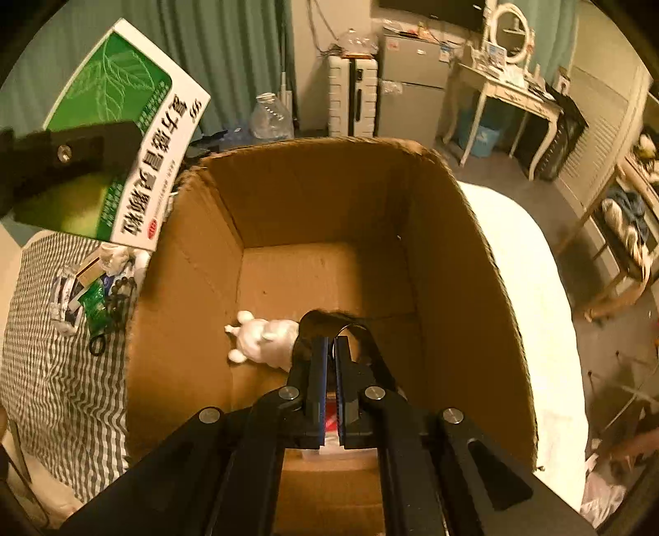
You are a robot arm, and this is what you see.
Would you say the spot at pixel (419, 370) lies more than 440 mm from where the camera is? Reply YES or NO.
NO
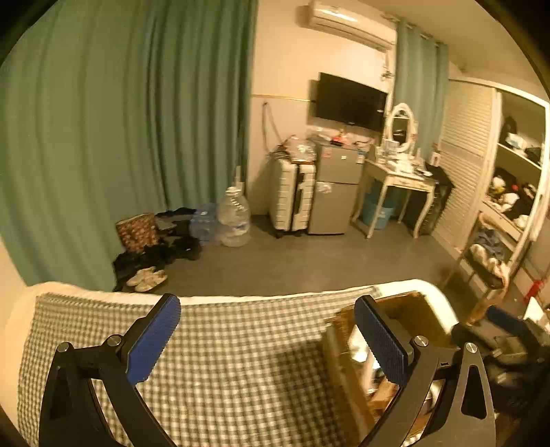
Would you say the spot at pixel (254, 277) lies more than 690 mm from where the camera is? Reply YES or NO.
YES
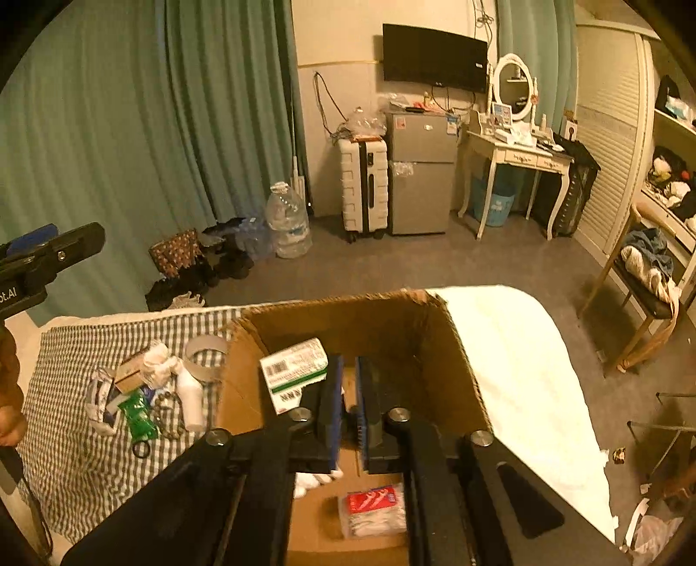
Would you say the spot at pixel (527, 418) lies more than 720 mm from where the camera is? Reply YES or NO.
NO
